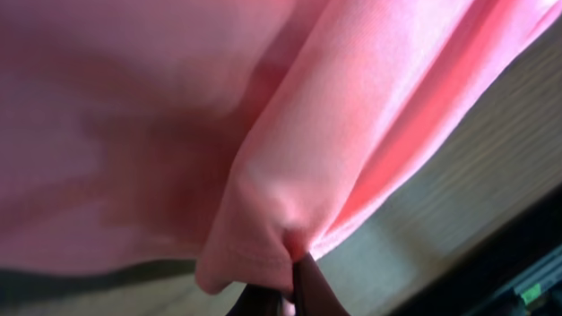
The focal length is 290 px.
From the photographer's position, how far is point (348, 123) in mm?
75

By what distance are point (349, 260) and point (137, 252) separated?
0.080m

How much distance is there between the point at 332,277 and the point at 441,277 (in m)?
0.082

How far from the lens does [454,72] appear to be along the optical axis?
3.22 inches

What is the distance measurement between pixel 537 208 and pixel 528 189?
2.8cm

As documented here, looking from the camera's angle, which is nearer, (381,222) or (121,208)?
(121,208)

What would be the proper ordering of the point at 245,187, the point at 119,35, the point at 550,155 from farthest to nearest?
1. the point at 550,155
2. the point at 245,187
3. the point at 119,35

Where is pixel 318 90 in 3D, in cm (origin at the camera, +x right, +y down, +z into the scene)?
(0.9, -1.6, 6.9)

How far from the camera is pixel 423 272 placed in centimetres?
15.2

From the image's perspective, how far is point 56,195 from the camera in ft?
0.209

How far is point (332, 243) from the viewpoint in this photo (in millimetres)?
104

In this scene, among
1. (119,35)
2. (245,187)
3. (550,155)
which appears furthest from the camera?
(550,155)

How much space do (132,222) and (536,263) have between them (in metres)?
0.191

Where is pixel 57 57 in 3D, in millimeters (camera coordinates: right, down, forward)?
(-39, -18, 51)

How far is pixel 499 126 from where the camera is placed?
0.353 ft

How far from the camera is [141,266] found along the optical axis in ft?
0.274

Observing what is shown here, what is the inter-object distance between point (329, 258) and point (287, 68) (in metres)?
0.078

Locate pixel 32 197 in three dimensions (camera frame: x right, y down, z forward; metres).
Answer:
(-0.053, 0.008, 0.062)

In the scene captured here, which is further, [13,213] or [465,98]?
[465,98]

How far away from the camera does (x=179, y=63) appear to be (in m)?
0.059

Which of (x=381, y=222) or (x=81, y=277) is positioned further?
(x=381, y=222)

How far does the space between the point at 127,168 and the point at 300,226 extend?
0.157ft

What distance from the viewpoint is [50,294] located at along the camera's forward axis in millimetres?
80
